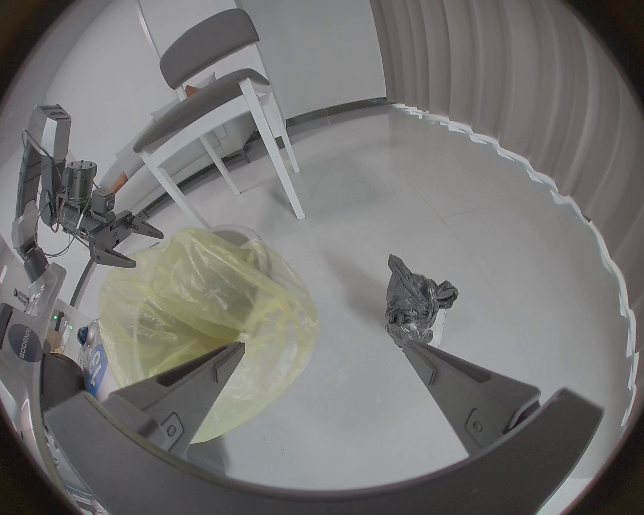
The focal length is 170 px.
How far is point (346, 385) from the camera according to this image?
26.9 cm

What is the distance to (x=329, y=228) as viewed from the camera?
509 millimetres

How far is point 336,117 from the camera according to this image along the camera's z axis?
4.562ft

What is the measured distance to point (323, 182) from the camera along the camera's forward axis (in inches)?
26.51

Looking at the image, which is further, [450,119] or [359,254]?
[450,119]

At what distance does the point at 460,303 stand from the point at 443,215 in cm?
26.4

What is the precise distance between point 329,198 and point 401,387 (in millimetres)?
569

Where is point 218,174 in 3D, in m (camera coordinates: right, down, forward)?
(-0.834, -0.673, 1.204)

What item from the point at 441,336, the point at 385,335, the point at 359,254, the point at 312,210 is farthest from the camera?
the point at 312,210

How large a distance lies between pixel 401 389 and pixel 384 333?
0.108 metres

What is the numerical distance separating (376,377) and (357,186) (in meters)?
0.584

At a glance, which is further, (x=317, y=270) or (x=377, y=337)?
(x=317, y=270)

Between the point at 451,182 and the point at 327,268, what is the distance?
542 millimetres

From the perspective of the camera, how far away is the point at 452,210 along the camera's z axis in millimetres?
432

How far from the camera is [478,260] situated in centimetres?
32.6

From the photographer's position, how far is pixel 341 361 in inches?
11.71

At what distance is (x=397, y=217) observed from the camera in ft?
1.527

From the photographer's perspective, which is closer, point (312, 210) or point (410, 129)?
point (312, 210)

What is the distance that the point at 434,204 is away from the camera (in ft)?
1.517

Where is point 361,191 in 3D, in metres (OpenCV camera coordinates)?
(0.140, -0.231, 0.577)

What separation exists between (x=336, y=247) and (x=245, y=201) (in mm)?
556

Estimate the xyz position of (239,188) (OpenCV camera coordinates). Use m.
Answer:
(-0.459, -0.387, 0.880)

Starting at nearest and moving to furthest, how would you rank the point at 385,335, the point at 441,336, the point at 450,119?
the point at 441,336 → the point at 385,335 → the point at 450,119
